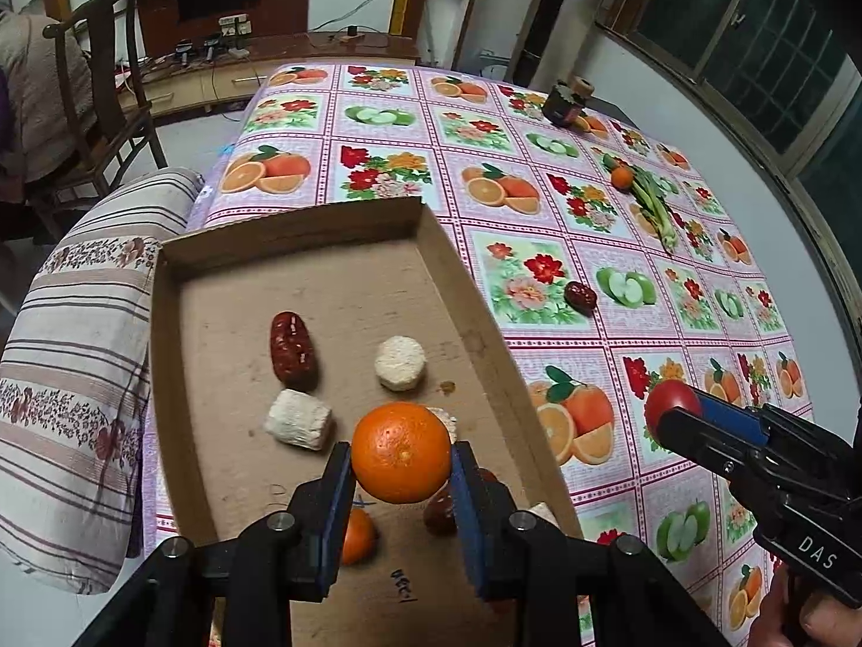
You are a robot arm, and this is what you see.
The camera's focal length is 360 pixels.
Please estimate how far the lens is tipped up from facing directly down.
approx. 32°
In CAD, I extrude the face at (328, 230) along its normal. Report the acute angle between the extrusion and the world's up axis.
approx. 81°
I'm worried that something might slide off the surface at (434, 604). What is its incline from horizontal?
approx. 3°
